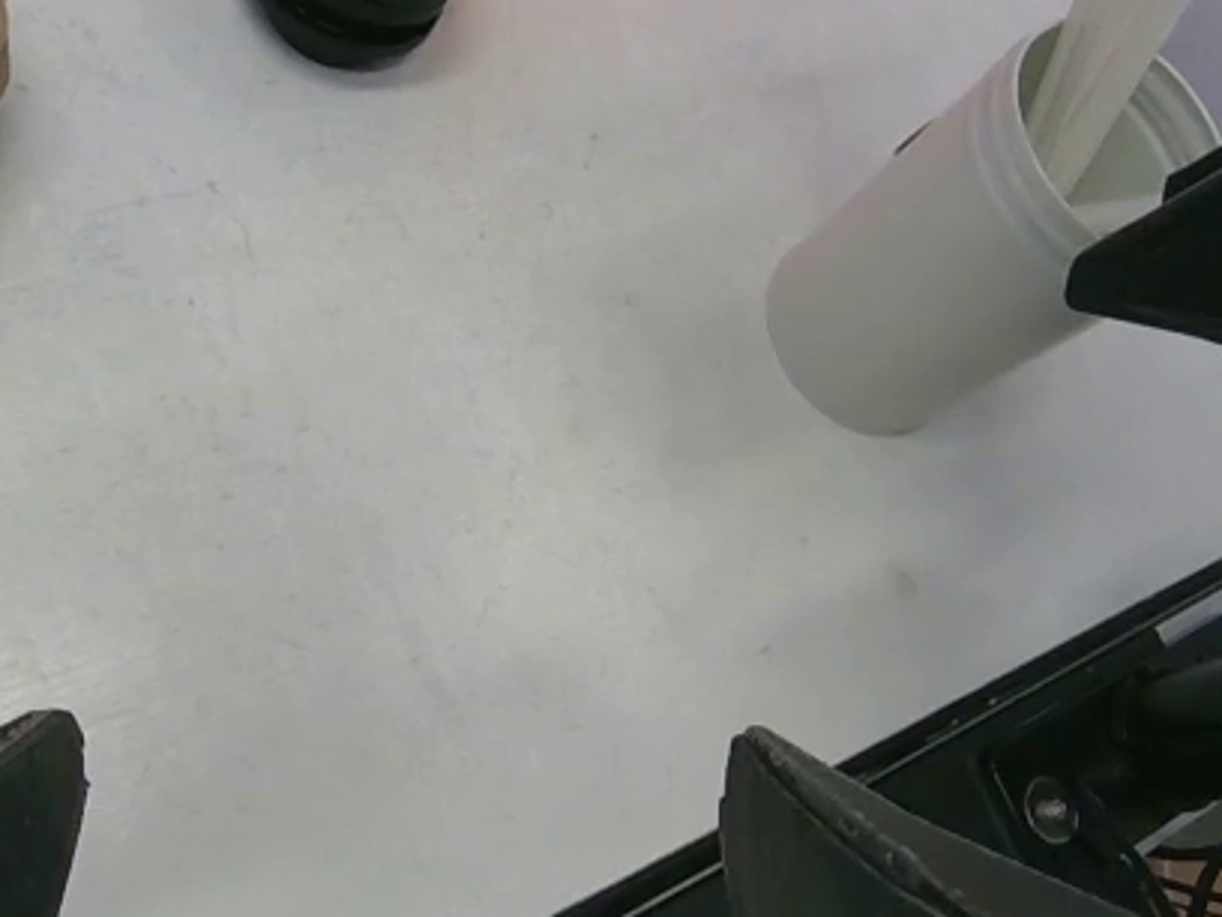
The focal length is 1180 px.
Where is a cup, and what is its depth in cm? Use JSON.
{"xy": [917, 292], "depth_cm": 47.2}
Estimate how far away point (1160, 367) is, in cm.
63.3
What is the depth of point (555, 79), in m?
0.543
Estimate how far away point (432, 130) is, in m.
0.512
